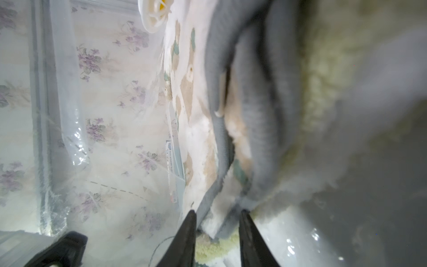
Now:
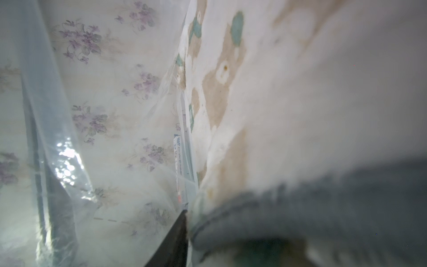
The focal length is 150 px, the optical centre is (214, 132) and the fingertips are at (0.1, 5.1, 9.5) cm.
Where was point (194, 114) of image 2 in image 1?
[178, 116]
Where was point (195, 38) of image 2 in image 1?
[175, 55]
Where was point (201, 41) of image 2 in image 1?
[179, 56]
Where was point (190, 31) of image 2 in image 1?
[172, 51]
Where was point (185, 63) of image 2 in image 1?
[170, 78]
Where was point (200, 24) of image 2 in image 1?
[177, 44]
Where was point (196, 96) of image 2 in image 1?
[178, 101]
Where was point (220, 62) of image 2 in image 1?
[188, 67]
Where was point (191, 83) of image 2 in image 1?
[175, 92]
